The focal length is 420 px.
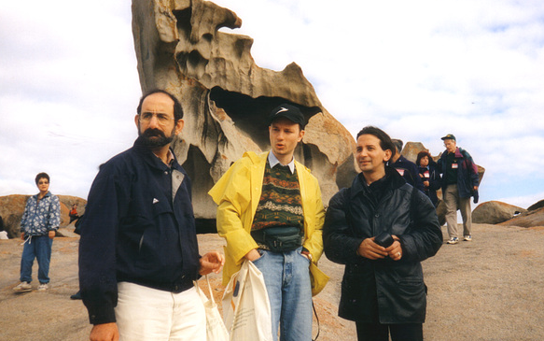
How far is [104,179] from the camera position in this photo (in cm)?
189

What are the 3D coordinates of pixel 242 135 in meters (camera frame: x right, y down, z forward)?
(-0.79, -0.92, 11.18)

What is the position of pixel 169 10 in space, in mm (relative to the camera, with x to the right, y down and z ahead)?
(-2194, -3410, 9012)

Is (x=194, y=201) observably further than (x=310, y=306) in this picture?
Yes

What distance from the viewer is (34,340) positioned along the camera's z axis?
186 inches

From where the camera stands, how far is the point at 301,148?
41.1 feet

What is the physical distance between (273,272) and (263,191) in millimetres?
522

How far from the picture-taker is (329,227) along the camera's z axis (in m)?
2.94

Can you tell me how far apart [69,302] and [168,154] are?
16.1ft

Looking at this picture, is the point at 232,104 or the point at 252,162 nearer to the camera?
the point at 252,162

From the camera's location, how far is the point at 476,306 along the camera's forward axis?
5027 millimetres

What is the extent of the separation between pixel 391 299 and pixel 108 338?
5.44 ft

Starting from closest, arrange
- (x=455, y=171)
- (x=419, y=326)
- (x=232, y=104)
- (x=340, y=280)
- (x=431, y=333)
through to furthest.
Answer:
(x=419, y=326)
(x=431, y=333)
(x=340, y=280)
(x=455, y=171)
(x=232, y=104)

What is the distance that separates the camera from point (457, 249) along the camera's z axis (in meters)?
7.60

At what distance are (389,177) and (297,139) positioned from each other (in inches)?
27.5

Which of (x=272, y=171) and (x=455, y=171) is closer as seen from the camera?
(x=272, y=171)

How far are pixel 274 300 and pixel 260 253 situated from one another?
292 mm

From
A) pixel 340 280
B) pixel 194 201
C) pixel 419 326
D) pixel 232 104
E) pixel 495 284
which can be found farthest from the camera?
pixel 232 104

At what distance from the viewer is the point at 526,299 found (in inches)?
197

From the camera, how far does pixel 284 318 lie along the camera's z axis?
2653 mm

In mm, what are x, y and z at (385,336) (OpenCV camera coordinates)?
(726, 1059, 2682)

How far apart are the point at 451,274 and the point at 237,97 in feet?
25.1

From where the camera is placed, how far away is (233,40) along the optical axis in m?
11.1
